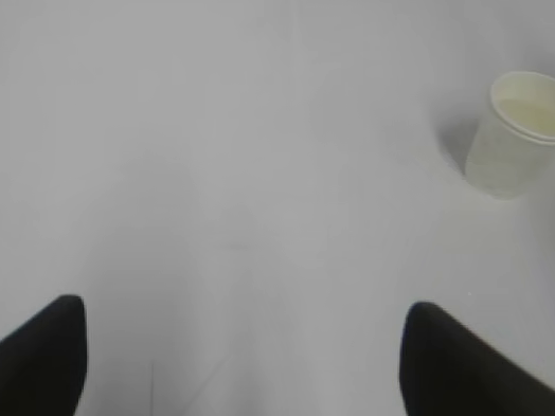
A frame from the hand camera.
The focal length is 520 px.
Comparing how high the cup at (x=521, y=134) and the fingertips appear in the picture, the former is higher.
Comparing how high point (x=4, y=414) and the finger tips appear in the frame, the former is lower.
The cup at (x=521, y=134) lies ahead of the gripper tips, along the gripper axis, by 26.6 centimeters.
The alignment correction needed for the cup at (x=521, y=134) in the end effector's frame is 19.9 centimeters to the right and 2.8 centimeters down.
